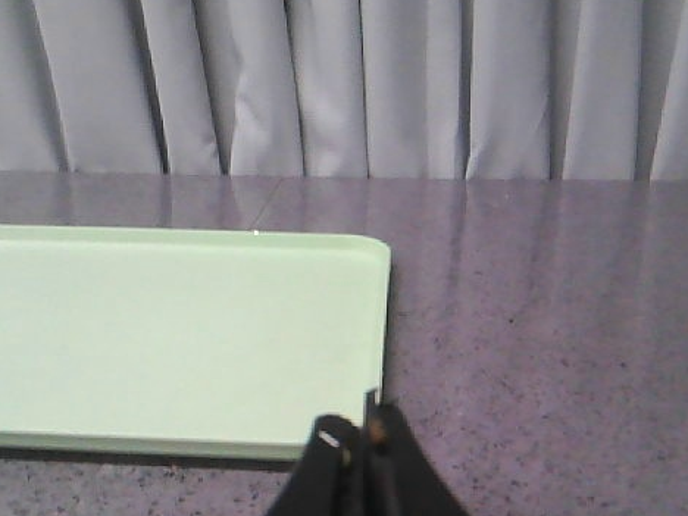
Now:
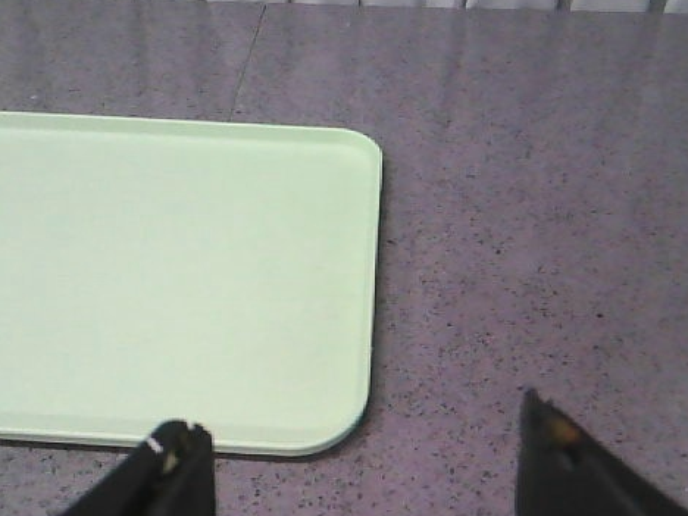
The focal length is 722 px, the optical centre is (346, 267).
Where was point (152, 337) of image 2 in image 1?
[150, 374]
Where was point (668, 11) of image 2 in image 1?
[653, 178]
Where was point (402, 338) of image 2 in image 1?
[416, 379]
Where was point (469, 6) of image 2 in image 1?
[469, 177]
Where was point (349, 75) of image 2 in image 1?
[358, 214]
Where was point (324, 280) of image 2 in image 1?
[333, 336]
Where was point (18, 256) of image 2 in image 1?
[23, 319]
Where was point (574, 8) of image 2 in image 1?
[565, 177]
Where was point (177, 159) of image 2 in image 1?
[191, 260]
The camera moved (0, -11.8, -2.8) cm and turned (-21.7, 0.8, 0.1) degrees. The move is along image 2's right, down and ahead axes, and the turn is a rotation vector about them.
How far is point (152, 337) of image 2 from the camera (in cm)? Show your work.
In image 1: (150, 374)
Lens distortion: small
Corrected for the turn = (150, 374) rotated by (21.7, -0.8, -0.1) degrees = (136, 97)
Parallax in y = 97 - 337 = -240 px
Pixels from centre = 97 - 267 = -170 px
Depth = (focal length * move down - pixels from centre * move ahead) / parallax = (722 * (-11.8) - (-170) * (-2.8)) / (-240) = (-8519.6 - 476) / (-240) = -8995.6 / (-240) = 37.5 cm
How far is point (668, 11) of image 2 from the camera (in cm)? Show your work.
In image 1: (653, 178)
Lens distortion: small
Corrected for the turn = (653, 178) rotated by (21.7, -0.8, -0.1) degrees = (680, -128)
Parallax in y = -128 - 11 = -139 px
Pixels from centre = -128 - 267 = -395 px
Depth = (focal length * move down - pixels from centre * move ahead) / parallax = (722 * (-11.8) - (-395) * (-2.8)) / (-139) = (-8519.6 - 1106) / (-139) = -9625.6 / (-139) = 69.2 cm
